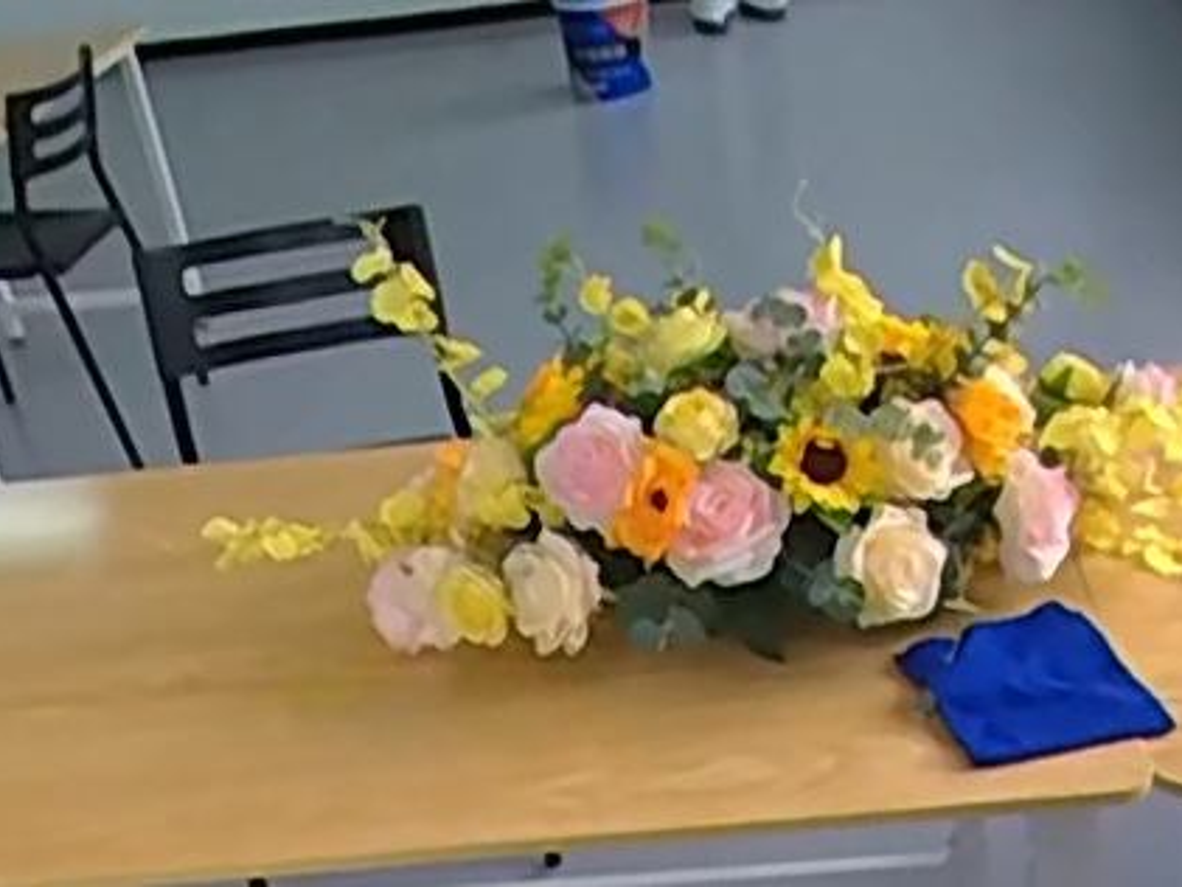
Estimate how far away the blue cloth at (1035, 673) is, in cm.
114.8
